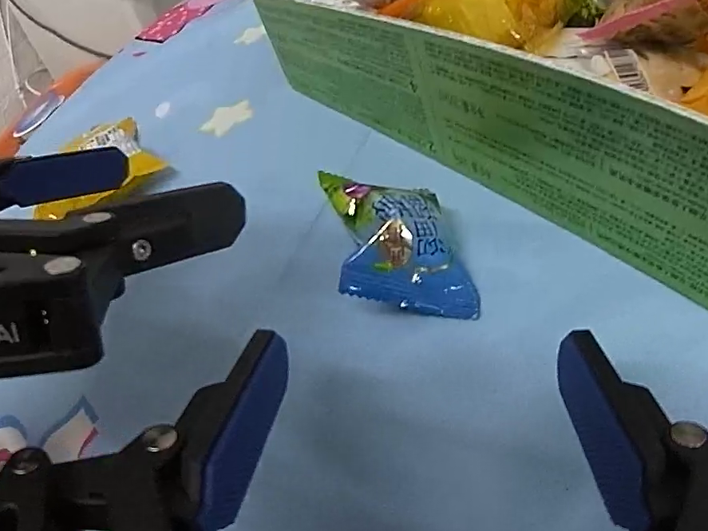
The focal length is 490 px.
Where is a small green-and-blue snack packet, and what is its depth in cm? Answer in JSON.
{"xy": [403, 263], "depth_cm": 15.4}
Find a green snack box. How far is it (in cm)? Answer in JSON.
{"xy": [696, 203], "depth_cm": 11.9}
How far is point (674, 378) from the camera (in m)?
0.129
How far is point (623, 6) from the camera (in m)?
0.173
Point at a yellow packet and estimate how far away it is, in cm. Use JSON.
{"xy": [115, 134], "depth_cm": 25.5}
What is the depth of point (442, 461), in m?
0.130
